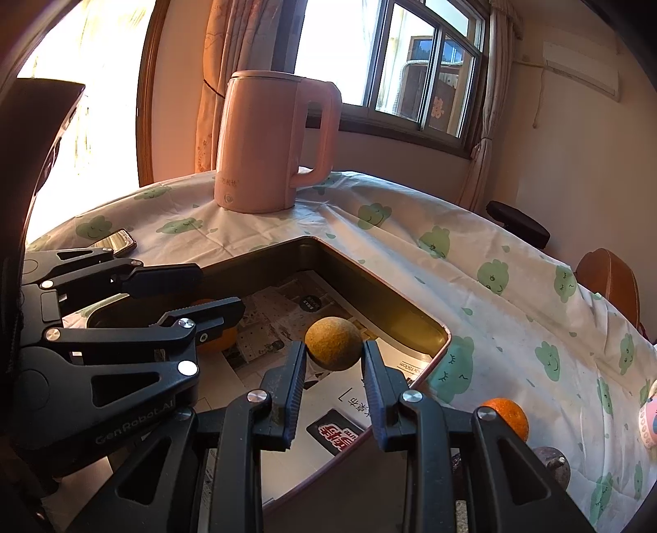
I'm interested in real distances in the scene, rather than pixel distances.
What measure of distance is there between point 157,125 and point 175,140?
0.107 meters

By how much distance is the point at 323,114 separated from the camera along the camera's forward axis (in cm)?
28.6

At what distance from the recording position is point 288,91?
0.259m

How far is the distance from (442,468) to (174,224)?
375 millimetres

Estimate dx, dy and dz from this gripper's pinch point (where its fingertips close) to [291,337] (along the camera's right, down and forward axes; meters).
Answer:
(-0.031, 0.005, 0.056)

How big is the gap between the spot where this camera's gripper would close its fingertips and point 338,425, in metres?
0.048

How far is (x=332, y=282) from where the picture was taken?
0.227 metres

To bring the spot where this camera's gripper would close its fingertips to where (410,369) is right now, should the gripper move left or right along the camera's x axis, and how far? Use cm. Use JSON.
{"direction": "right", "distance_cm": 5.5}

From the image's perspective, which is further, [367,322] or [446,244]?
[446,244]

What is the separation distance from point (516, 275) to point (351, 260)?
0.237 m

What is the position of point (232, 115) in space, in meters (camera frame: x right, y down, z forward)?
(-0.138, -0.233, 0.276)

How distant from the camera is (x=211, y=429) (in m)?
0.062

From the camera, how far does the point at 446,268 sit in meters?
0.286

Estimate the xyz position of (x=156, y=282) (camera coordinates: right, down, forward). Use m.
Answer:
(-0.104, 0.000, 0.123)

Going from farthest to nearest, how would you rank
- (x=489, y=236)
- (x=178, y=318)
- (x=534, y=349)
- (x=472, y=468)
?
(x=489, y=236) → (x=534, y=349) → (x=178, y=318) → (x=472, y=468)

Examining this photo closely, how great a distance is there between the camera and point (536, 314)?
0.798 feet

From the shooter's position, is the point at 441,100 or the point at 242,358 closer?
the point at 242,358

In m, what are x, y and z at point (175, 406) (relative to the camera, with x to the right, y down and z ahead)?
(-0.051, 0.040, 0.063)

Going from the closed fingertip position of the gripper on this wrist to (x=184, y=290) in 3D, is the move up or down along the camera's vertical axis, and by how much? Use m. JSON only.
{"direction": "up", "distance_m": 0.031}

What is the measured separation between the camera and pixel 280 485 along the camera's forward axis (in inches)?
3.88

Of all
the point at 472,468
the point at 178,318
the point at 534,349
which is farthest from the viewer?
the point at 534,349

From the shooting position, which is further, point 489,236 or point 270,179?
point 270,179

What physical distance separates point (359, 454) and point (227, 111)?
41.5 centimetres

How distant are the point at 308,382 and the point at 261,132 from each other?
311 millimetres

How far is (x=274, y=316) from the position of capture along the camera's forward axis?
0.651 ft

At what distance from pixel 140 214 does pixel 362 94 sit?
134.5 cm

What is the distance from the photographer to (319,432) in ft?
0.421
